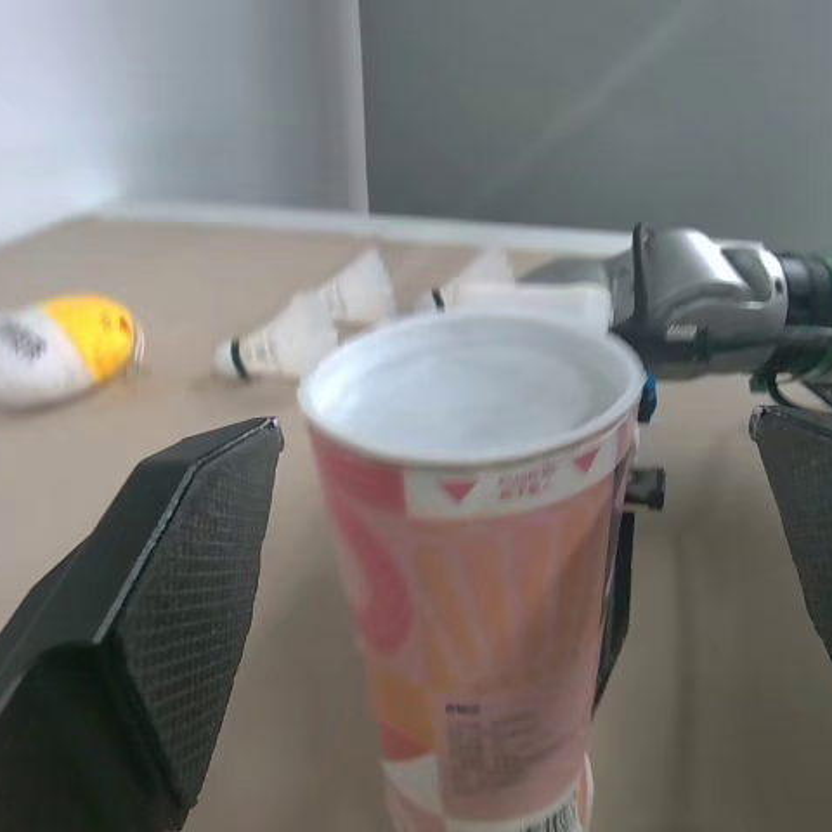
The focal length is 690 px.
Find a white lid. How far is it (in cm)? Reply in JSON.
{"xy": [456, 389], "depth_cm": 14.9}
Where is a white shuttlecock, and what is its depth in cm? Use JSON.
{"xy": [295, 338], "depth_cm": 42.6}
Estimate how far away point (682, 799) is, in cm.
20.1
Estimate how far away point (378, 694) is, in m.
0.16
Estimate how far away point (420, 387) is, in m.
0.15
